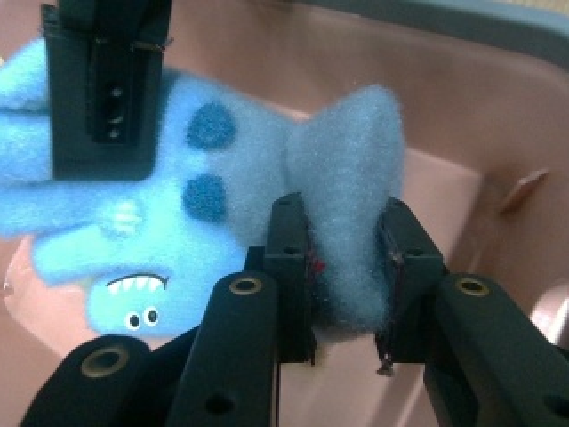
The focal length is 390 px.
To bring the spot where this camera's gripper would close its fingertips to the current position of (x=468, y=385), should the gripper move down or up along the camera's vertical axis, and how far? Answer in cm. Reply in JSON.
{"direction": "down", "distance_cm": 2.1}

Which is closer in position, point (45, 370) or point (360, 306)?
point (360, 306)

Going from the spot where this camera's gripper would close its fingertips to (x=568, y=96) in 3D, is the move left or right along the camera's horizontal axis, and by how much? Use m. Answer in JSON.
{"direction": "right", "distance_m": 0.062}

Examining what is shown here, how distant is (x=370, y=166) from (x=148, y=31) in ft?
0.185

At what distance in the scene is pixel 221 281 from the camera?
2.86 inches

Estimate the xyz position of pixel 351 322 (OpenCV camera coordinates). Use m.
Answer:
(0.015, 0.024, 0.084)

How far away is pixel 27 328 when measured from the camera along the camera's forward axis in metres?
0.222

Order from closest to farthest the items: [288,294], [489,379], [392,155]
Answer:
1. [489,379]
2. [288,294]
3. [392,155]

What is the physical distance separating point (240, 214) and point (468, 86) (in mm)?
85

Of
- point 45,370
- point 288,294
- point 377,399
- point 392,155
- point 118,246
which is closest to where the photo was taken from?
point 288,294

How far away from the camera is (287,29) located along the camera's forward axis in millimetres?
145

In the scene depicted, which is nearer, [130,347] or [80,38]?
[130,347]

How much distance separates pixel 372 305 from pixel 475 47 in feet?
0.261

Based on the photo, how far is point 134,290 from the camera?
0.118 m

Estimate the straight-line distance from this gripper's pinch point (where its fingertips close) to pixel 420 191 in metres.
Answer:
0.080

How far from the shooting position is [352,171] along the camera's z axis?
9.1 centimetres

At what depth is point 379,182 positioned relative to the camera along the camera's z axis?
0.306ft

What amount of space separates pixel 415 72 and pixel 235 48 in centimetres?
8.8

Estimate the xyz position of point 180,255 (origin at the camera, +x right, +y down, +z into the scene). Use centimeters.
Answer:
(-2.9, 1.2, 11.1)

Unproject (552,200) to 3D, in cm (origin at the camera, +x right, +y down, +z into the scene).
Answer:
(8.9, -0.4, 12.4)

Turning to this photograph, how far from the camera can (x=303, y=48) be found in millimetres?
152

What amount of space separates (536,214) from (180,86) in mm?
131

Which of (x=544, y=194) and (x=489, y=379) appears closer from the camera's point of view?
(x=489, y=379)

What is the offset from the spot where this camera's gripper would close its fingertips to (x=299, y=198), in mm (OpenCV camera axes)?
(-10, -11, -15)

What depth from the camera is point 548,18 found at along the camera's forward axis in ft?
0.303

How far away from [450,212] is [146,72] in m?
0.134

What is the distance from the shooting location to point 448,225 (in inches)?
6.56
